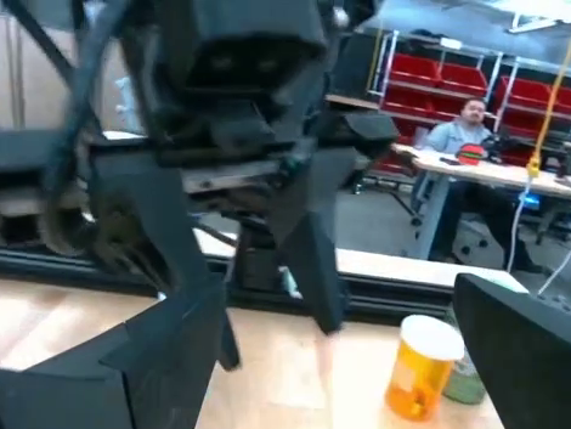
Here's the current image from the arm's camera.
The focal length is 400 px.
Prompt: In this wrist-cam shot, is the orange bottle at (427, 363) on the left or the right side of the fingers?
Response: right

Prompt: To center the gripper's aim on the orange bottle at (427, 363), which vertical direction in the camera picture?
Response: down

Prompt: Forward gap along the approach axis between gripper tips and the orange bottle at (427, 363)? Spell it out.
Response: thirteen centimetres

